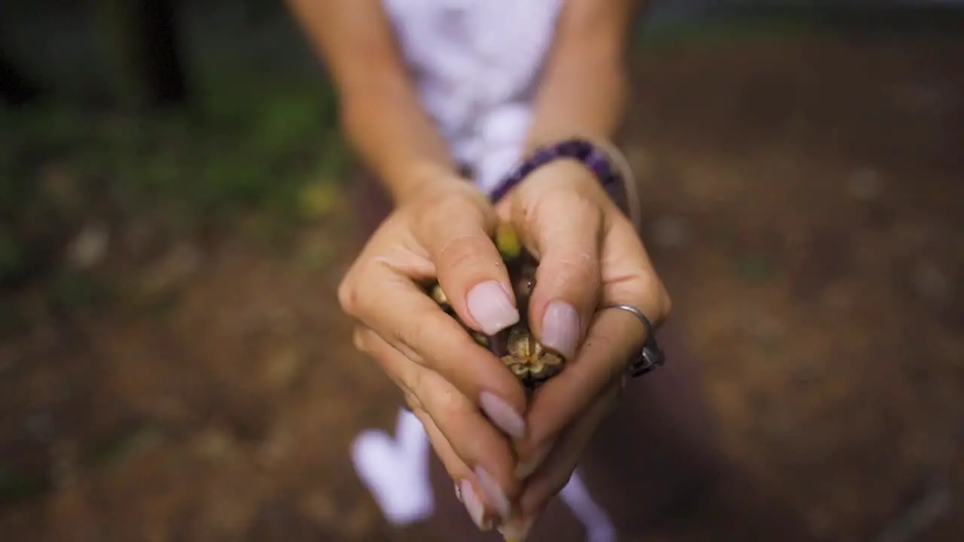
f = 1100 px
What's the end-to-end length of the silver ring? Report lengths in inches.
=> 0.9
